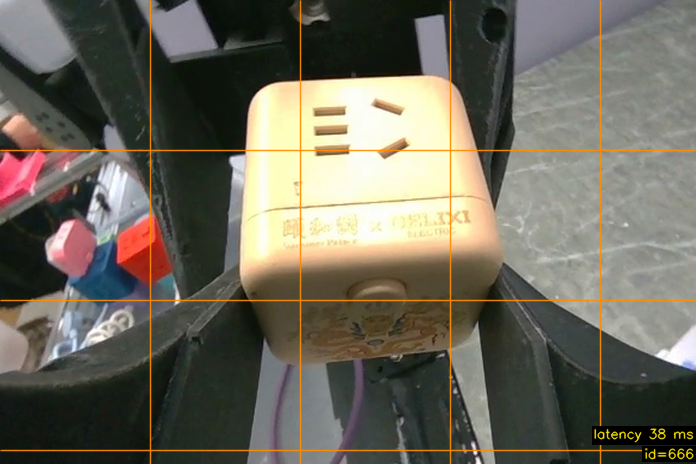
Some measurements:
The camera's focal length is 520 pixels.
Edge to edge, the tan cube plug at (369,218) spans 2.1 in.
